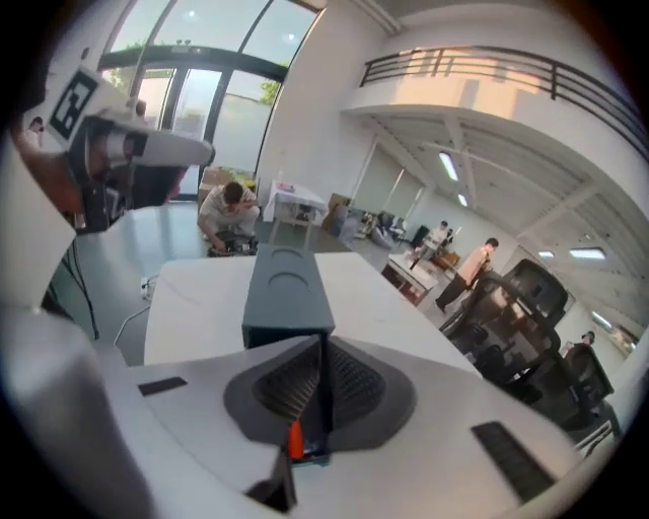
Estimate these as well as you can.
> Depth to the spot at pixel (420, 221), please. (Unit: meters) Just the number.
6.213
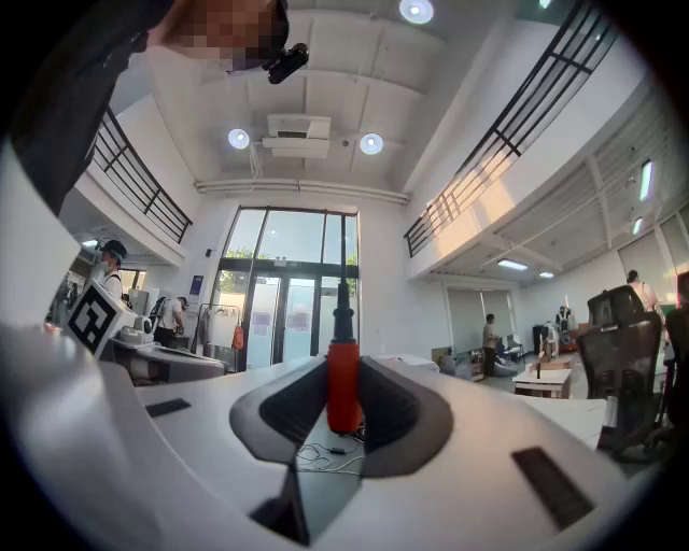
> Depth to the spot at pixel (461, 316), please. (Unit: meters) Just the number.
4.126
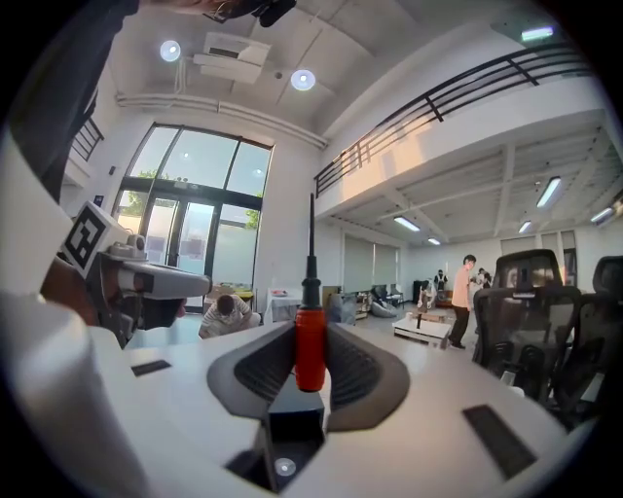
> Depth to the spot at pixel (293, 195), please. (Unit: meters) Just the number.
3.654
